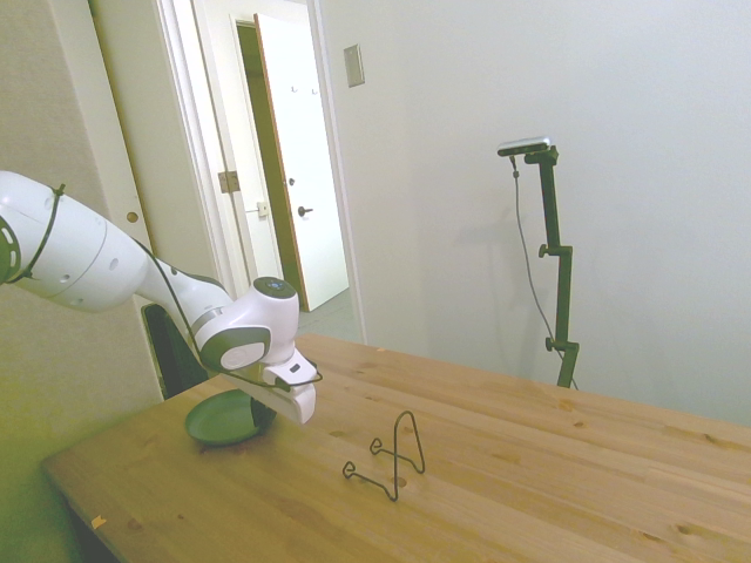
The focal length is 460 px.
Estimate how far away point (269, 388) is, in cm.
82.3
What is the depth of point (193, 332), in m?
0.687
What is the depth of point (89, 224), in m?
0.489
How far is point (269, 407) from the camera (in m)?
0.852
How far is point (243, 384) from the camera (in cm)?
85.1
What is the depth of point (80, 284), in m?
0.487
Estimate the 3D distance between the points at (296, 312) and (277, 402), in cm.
19.0
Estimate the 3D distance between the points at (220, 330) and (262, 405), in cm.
25.6
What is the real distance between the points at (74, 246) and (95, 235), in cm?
2.7
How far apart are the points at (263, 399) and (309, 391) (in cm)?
10.0
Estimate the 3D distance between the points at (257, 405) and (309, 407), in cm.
12.5
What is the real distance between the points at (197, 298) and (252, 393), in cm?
22.6
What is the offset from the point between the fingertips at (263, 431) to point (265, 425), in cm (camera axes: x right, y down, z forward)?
1.2, -2.1, -3.1
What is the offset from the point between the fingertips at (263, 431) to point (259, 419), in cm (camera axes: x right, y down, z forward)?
0.0, -3.2, -2.8
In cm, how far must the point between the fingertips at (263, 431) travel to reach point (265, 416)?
5.9
